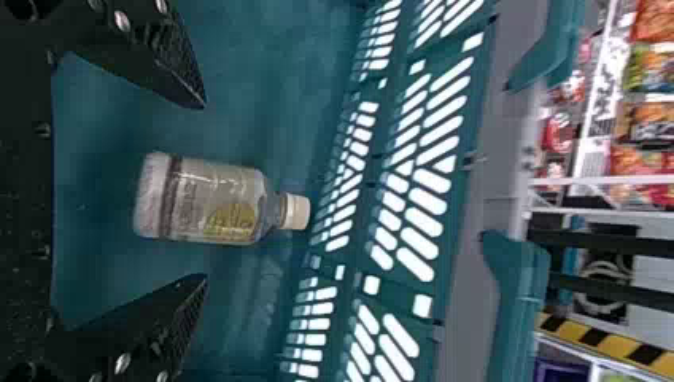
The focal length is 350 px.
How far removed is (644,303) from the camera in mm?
1106

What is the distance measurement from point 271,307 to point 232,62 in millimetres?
243

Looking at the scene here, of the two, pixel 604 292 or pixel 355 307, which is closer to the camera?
pixel 355 307

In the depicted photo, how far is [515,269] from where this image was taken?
0.507 ft

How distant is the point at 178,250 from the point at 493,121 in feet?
0.900

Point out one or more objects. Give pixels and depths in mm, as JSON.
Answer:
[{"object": "pale-capped bottle", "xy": [210, 199], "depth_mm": 255}]

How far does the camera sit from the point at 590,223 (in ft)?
5.584

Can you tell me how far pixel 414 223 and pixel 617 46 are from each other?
1.275 meters

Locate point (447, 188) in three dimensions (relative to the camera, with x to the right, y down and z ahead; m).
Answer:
(0.063, -0.001, 0.206)

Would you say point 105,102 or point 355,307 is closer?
point 355,307

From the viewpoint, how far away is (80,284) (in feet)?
0.899

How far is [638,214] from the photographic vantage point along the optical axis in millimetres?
987

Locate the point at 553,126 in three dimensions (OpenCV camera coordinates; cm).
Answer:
(74.7, -22.2, 121.0)

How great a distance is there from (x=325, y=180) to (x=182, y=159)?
145 mm

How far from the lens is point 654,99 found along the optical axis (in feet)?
3.268

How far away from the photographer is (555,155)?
1.221 meters

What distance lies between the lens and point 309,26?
369 mm

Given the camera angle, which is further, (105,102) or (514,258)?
(105,102)
